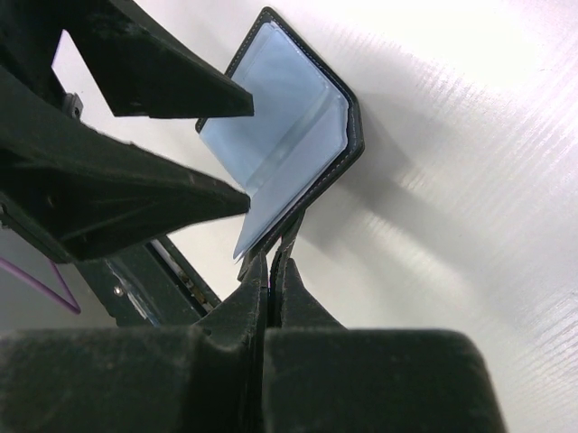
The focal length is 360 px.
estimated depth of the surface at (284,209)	0.17 metres
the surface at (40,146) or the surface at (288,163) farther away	the surface at (288,163)
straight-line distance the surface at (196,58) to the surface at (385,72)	0.10 metres
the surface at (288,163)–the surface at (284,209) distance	0.04 metres
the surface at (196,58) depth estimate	0.17 metres
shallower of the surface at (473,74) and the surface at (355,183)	the surface at (473,74)
